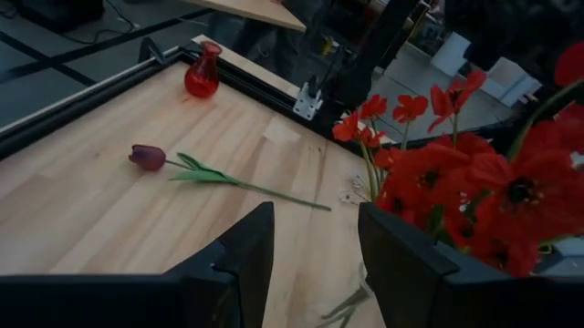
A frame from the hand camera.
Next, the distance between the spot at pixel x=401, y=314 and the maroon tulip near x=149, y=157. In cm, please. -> approx. 41.6 cm
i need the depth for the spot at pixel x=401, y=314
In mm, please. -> approx. 76 mm
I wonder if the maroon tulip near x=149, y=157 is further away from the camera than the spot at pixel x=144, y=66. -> no
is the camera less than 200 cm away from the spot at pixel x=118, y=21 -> no
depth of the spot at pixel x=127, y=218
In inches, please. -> approx. 14.4 in
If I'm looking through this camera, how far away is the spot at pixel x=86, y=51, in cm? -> approx. 195.9 cm
